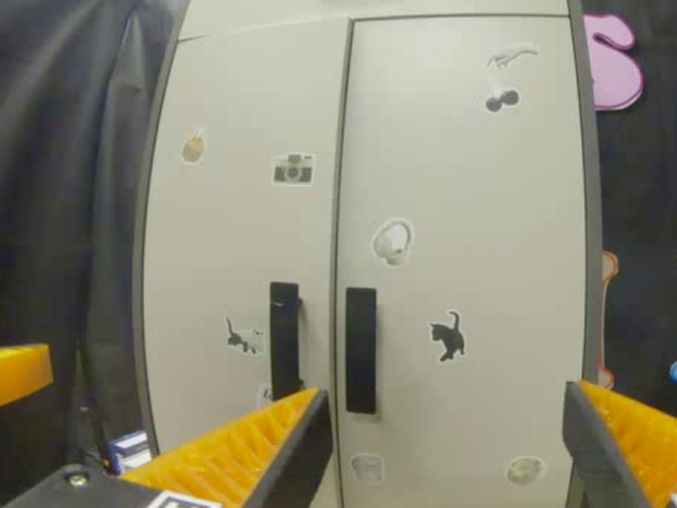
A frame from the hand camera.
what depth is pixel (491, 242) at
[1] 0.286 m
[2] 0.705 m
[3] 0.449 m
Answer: [3]
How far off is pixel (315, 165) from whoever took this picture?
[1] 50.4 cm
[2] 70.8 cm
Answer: [1]
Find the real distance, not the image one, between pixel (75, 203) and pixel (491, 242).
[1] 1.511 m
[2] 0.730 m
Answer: [2]
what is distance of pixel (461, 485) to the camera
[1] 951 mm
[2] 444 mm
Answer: [2]
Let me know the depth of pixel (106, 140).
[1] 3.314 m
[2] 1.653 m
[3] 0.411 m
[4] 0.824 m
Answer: [4]
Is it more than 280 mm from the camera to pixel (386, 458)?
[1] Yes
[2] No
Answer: [1]
